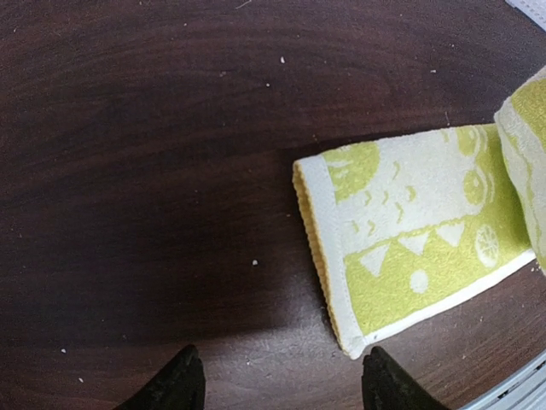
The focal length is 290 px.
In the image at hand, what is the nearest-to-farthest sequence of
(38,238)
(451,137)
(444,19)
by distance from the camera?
(38,238) < (451,137) < (444,19)

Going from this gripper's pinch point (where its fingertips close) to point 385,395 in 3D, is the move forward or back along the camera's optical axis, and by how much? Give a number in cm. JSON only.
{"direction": "back", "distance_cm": 2.0}

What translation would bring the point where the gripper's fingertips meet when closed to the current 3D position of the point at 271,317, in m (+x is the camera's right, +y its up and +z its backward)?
(-0.006, -0.007, -0.064)

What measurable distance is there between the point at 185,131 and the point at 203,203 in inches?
1.73

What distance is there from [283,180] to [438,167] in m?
0.106

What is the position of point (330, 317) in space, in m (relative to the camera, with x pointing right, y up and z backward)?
(0.029, -0.060, -0.157)

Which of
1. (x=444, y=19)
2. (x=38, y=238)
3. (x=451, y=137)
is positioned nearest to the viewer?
(x=38, y=238)

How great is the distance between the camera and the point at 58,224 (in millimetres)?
140

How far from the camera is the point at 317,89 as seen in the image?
0.169 m

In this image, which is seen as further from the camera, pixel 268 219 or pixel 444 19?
pixel 444 19

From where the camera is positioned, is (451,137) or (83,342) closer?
(83,342)

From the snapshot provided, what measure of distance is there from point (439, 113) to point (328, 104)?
0.091 meters

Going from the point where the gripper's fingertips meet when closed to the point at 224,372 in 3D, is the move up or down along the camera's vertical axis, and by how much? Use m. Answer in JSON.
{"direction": "down", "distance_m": 0.042}

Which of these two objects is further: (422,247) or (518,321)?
(518,321)

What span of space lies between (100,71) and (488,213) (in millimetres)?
294

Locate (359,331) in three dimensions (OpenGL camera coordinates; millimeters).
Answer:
(47, -69, -155)

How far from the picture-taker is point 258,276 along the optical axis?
0.517ft

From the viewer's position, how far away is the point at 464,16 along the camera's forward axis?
201 millimetres

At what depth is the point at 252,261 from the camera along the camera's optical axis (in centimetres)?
15.7

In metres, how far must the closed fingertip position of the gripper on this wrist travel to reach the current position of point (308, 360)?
0.077

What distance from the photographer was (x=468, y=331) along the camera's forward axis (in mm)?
180

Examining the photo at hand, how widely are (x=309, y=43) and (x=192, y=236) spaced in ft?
0.475

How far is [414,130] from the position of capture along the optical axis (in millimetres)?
180

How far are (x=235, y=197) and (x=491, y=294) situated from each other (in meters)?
0.214

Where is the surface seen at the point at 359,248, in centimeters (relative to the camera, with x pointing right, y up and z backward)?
(4.5, -2.0, -15.8)

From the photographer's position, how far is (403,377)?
0.224 feet

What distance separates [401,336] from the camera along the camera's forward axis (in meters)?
0.170
